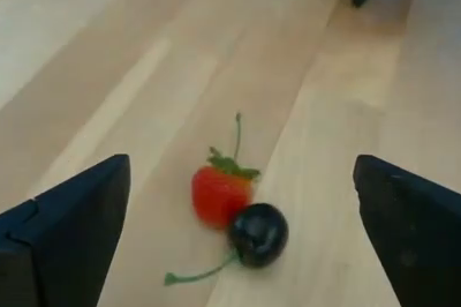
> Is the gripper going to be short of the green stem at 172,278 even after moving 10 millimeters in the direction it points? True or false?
true
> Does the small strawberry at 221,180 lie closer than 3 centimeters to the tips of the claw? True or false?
false
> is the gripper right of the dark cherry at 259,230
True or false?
false
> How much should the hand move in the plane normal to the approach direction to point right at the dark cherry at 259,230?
13 millimeters right, then 39 millimeters down
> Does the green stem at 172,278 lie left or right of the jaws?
left
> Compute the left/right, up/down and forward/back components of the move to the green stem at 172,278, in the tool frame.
22 millimeters left, then 62 millimeters down, then 23 millimeters forward
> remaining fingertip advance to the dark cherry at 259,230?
24 millimeters
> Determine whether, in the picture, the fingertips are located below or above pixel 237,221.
above
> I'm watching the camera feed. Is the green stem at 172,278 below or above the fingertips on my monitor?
below
